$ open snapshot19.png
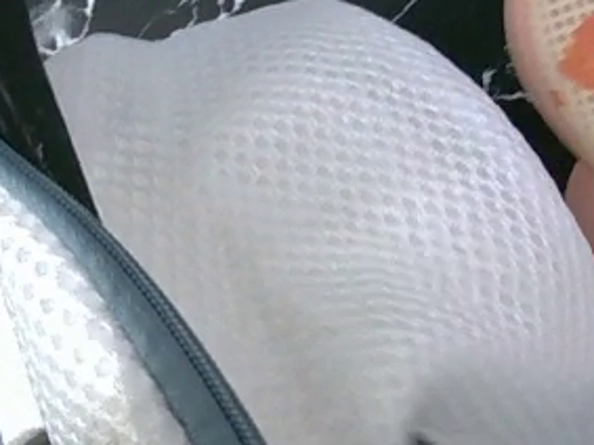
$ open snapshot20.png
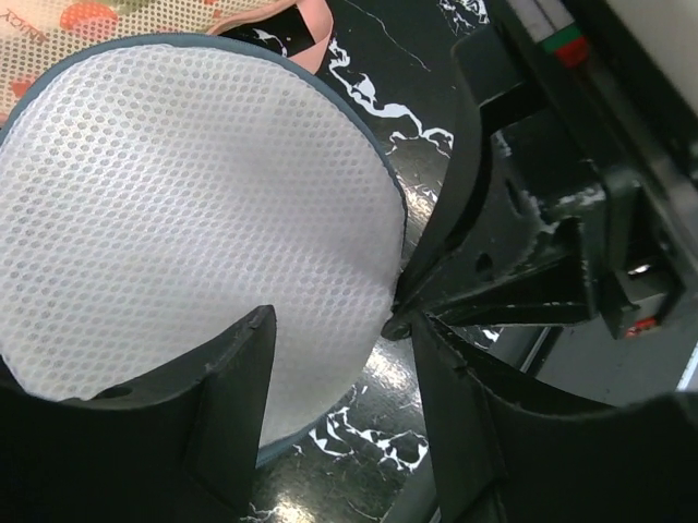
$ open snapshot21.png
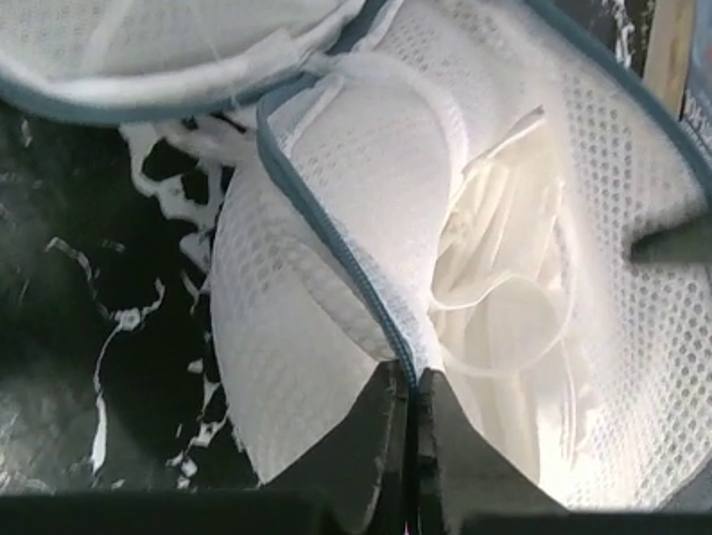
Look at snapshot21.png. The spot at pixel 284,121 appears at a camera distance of 18.3 cm.
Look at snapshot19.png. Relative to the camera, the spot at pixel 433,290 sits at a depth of 14.7 cm.
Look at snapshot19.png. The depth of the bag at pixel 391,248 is 15.2 cm.
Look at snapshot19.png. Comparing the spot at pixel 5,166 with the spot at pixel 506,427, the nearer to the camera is the spot at pixel 5,166.
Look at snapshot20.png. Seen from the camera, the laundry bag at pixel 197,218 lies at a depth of 15.2 cm.
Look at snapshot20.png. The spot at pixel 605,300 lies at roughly 12.0 cm from the camera.
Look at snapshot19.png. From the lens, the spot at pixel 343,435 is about 12.4 cm away.
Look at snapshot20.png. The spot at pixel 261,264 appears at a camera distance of 15.3 cm.
